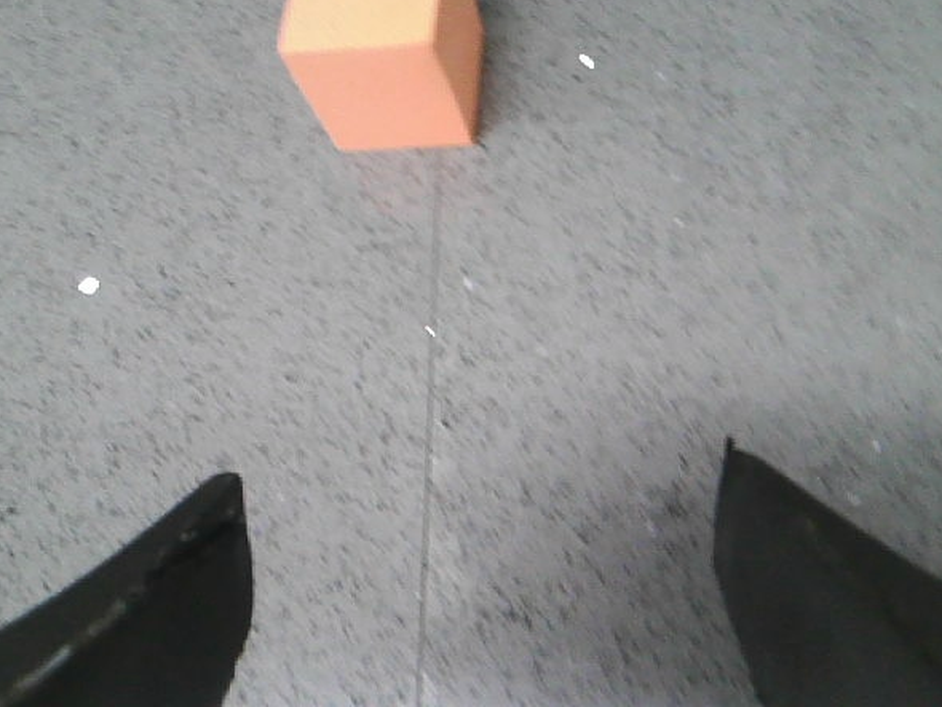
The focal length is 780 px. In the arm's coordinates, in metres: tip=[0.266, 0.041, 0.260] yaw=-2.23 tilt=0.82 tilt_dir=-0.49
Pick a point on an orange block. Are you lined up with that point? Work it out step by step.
Orange block: pixel (382, 27)
Spot straight below the gripper: (577, 608)
Offset right in the image: about -0.049 m
Offset up in the image: about 0.190 m
Image right, in the arm's axes = (cos(yaw), sin(yaw)) = (cos(-2.23), sin(-2.23)) = (-0.612, -0.790)
Image up, in the arm's axes = (-sin(yaw), cos(yaw)) = (0.790, -0.612)
Move = offset right * image right + offset up * image up = -0.049 * (-0.612, -0.790) + 0.190 * (0.790, -0.612) = (0.180, -0.078) m
New position = tip + move = (0.266, 0.041) + (0.180, -0.078) = (0.446, -0.037) m
Length of the move = sqrt(0.180^2 + (-0.078)^2) = 0.196 m
Lined up (within 0.02 m)? 0.196 >= 0.02, so no
